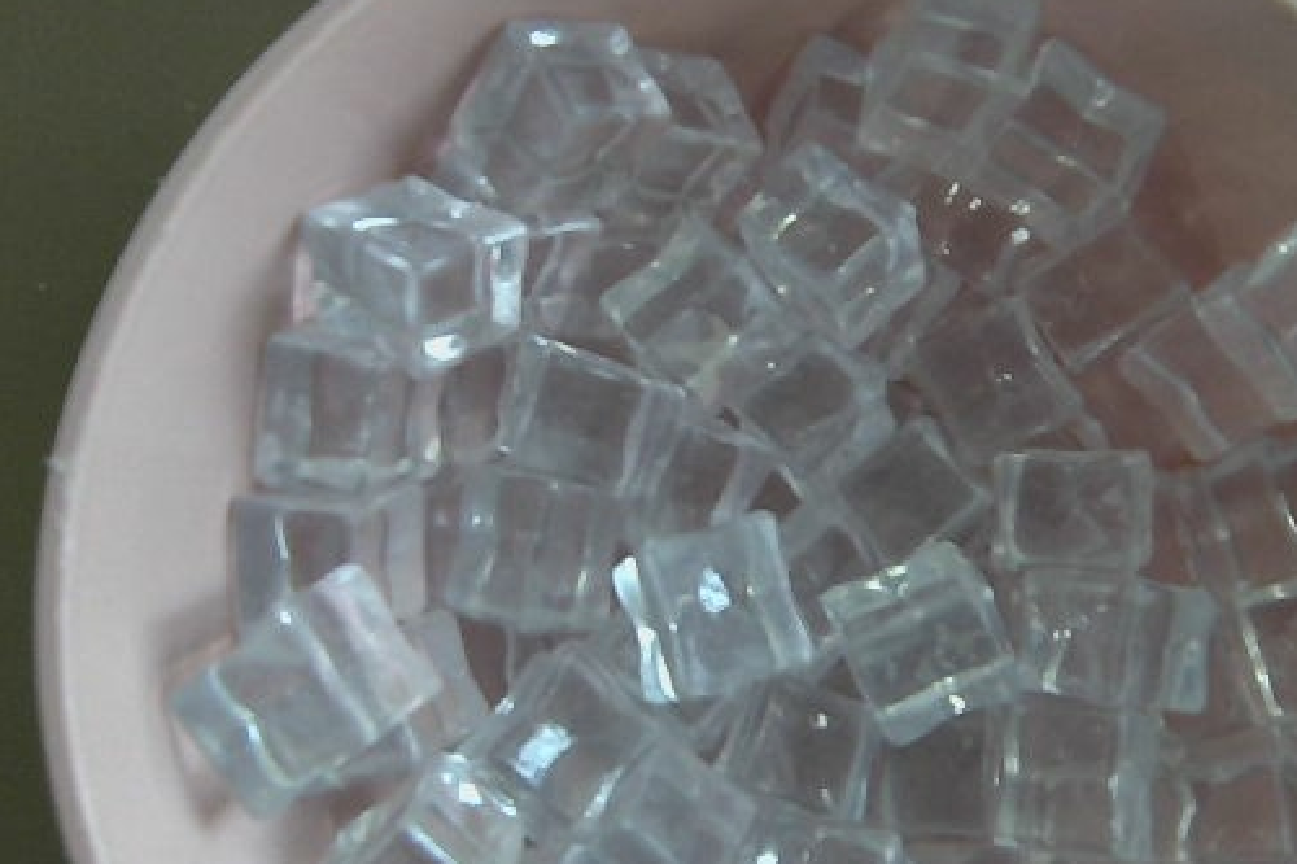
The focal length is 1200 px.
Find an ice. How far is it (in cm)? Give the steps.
Position in the image: (916, 629)
Opposite edges: (893, 567), (957, 715)
Apparent span = √((957 - 893)² + (715 - 567)²) = 161 px
Actual span ≈ 2.7 cm
Depth = focal length · actual span / apparent span = 1200 · 2.7 / 161 = 20.1 cm
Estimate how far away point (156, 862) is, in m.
0.155
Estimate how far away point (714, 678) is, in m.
0.195
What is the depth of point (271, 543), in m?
0.174
